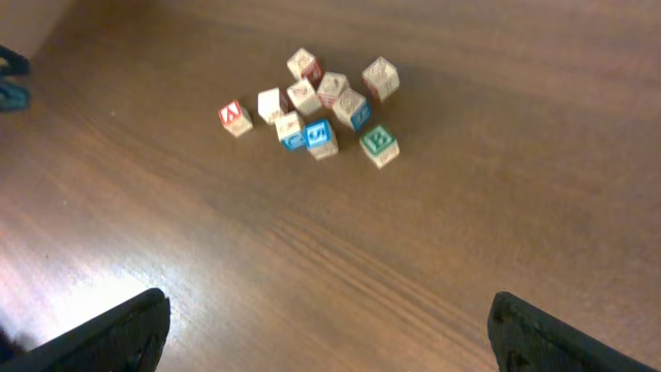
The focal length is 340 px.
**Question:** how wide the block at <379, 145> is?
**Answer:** 3.3 centimetres

